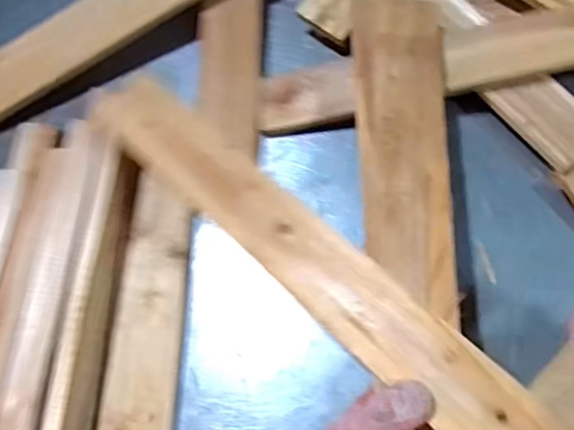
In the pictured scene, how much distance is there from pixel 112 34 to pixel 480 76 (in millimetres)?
372

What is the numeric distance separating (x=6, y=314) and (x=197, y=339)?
0.503 ft

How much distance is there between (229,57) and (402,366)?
14.23 inches

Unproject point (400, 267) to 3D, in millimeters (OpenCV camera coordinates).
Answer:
(87, 40, 422)

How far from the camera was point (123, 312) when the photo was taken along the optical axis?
546 millimetres

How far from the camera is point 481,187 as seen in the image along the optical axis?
0.53m

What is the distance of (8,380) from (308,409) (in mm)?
240

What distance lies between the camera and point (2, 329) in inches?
19.97

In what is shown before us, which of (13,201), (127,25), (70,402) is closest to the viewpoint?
(70,402)

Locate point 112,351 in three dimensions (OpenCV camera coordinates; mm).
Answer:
(-150, 120, 532)

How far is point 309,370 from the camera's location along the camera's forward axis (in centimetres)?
50.8

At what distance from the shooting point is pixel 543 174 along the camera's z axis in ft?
1.72

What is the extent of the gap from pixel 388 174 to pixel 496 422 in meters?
0.20

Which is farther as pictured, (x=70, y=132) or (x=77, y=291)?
(x=70, y=132)

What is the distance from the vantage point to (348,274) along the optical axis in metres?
0.40

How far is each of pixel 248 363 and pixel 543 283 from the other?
277mm

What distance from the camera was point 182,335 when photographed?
1.760 feet

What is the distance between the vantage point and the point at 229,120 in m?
0.58

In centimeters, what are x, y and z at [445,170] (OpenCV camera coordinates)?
(13.1, -3.7, 45.4)

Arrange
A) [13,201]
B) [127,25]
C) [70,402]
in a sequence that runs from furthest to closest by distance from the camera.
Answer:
[127,25] > [13,201] > [70,402]

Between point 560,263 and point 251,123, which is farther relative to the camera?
point 251,123

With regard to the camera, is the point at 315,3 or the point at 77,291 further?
the point at 315,3

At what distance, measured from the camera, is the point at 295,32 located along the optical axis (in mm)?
633
